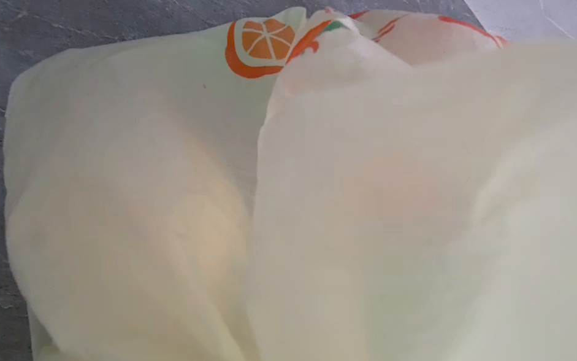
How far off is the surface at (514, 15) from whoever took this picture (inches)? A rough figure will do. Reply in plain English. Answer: Roughly 23 inches from the viewpoint.
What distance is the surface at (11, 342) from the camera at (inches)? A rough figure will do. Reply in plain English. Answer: Around 6 inches.
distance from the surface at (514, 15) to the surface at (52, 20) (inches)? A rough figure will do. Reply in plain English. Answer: I get 23 inches.
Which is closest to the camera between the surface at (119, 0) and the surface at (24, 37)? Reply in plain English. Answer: The surface at (24, 37), I think.
